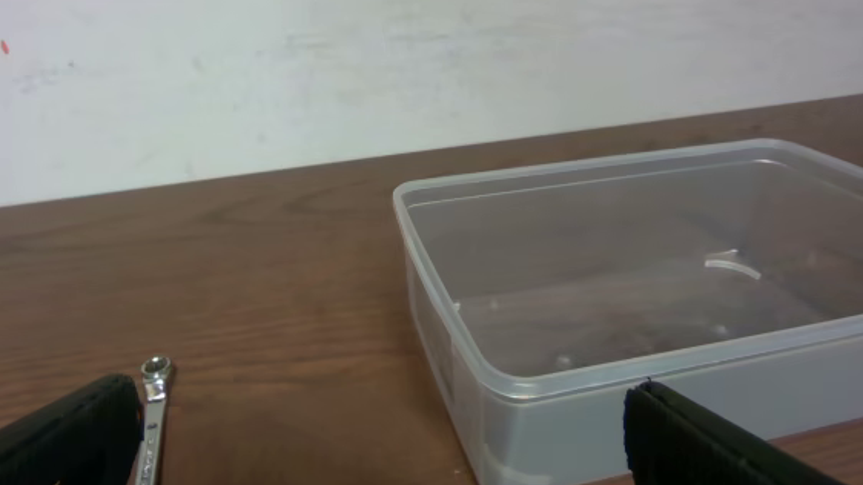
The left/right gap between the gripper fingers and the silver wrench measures 15 cm to the left.
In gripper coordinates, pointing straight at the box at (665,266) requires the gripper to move down.
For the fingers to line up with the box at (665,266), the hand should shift 23 cm to the right.
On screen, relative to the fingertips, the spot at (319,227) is higher.
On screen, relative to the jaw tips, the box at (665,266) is higher.
